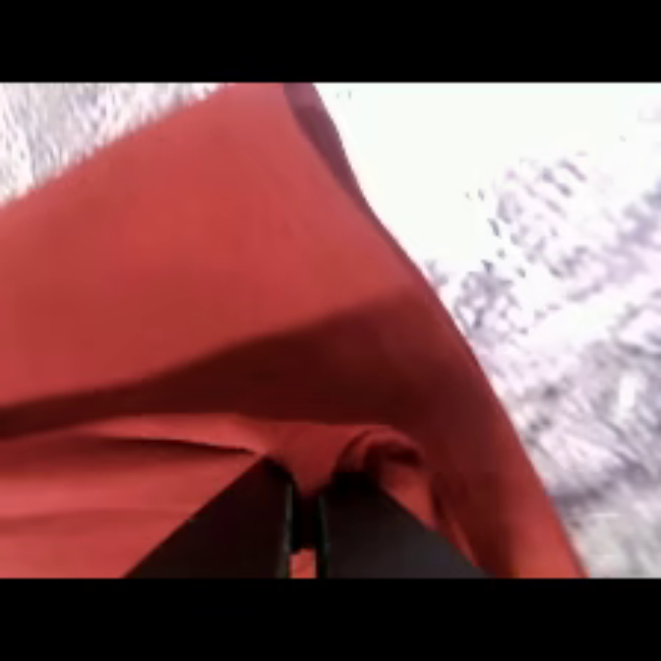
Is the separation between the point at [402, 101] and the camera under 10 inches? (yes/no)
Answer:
Yes
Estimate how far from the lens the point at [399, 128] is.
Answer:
About 6.1 inches.
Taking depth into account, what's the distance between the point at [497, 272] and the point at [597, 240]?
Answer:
Estimated: 0.9 inches.
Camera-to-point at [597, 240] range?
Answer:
Somewhere near 5.8 inches.
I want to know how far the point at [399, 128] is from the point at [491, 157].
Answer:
About 0.8 inches.
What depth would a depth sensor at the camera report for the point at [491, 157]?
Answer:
The depth is 5.9 inches.
